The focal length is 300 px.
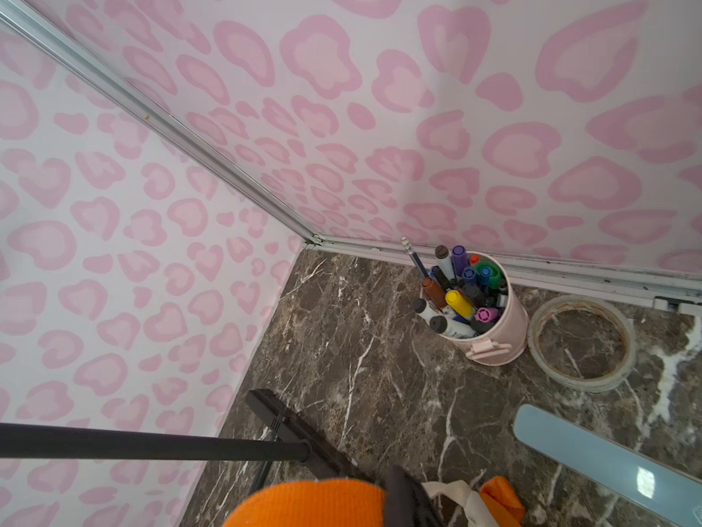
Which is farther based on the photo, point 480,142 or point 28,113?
point 28,113

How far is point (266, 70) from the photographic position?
0.33 meters

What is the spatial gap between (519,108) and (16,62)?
2.059 ft

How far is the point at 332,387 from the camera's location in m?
0.48

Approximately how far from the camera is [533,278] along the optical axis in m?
0.37

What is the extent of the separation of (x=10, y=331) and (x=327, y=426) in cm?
50.2

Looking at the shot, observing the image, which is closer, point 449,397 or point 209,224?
point 449,397

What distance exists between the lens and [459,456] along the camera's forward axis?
337 millimetres

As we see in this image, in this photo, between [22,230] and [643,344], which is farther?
[22,230]

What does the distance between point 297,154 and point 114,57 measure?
0.961 ft

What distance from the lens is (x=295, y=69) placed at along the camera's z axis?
1.019 ft

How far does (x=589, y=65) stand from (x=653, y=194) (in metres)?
0.13

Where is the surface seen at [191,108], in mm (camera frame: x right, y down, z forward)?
(-246, -225, 463)

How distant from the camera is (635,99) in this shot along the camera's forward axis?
192 mm

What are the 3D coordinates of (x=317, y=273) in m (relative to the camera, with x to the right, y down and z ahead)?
(-0.070, 0.019, 0.636)

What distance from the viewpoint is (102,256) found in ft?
1.71

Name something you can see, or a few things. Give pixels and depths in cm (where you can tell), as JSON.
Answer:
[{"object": "blue stapler", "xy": [617, 460]}, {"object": "tape roll", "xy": [580, 342], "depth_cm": 32.2}, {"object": "pink pen cup", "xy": [477, 305]}]

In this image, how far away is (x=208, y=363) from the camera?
0.66m
